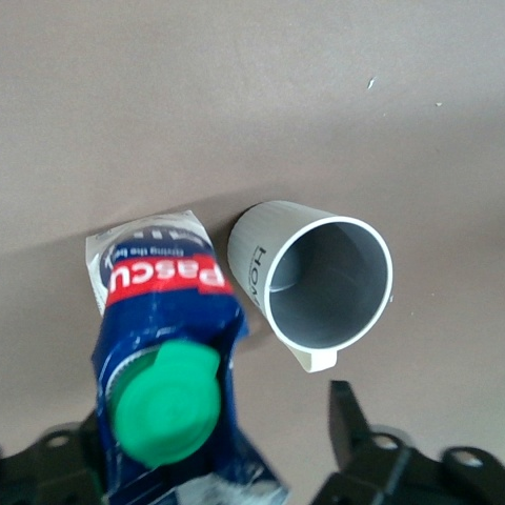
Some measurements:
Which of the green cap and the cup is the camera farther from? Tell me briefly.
The cup lies farther out.
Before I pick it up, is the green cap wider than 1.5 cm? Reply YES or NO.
YES
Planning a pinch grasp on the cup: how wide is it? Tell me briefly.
Roughly 7.7 cm.
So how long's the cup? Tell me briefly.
Best guess, 11.3 cm.
